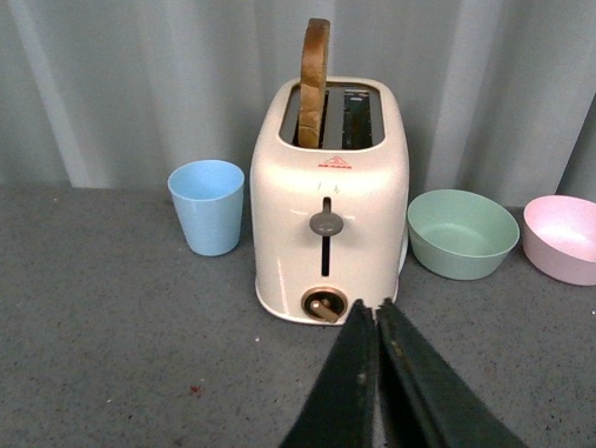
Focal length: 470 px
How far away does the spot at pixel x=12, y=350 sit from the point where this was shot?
42.6 centimetres.
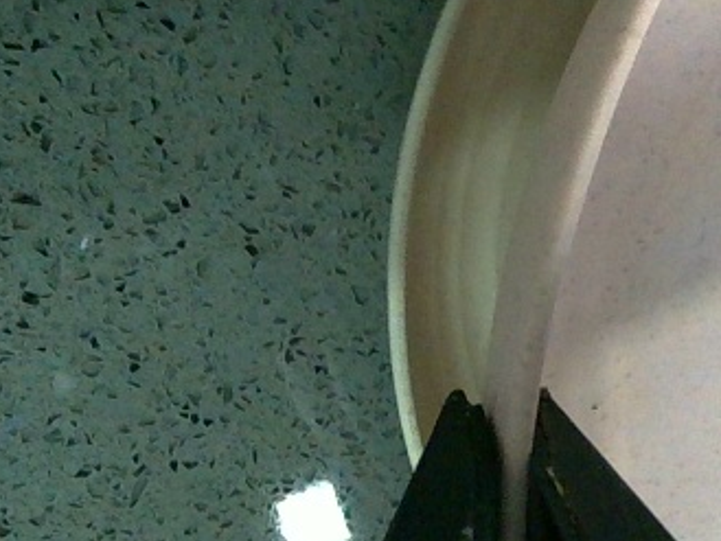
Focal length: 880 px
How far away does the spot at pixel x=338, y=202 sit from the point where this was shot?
16.2 centimetres.
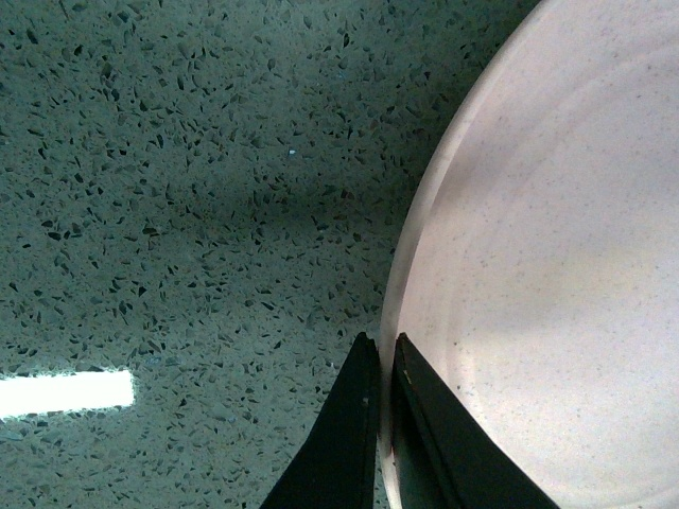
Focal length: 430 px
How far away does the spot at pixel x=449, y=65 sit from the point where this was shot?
11.4 centimetres.
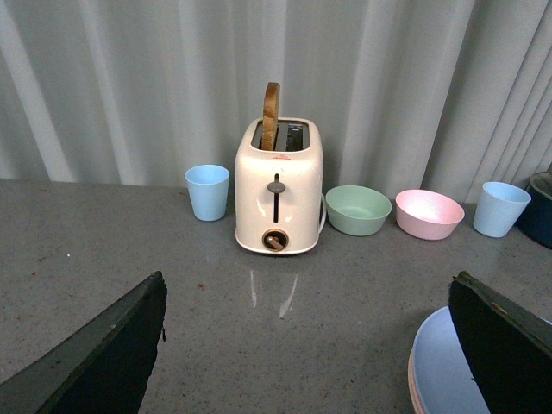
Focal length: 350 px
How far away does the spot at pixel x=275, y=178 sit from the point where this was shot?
46.7 centimetres.
